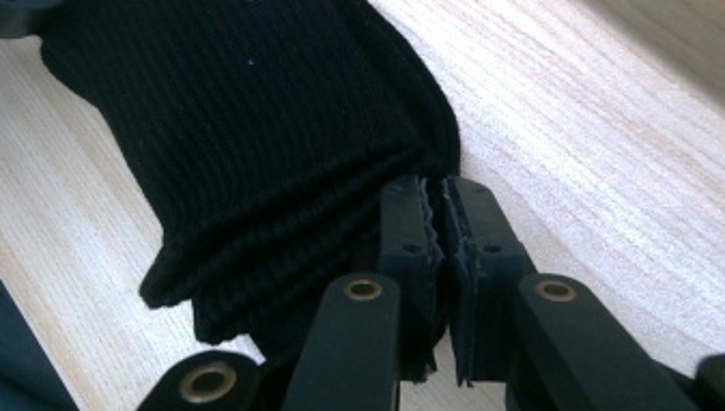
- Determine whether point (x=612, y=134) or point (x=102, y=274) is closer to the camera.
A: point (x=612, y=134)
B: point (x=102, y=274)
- A
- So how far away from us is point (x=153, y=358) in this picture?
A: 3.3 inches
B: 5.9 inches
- B
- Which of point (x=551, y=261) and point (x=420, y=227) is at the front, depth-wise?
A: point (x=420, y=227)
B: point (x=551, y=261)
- A
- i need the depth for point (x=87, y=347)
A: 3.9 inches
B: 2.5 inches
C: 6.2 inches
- C
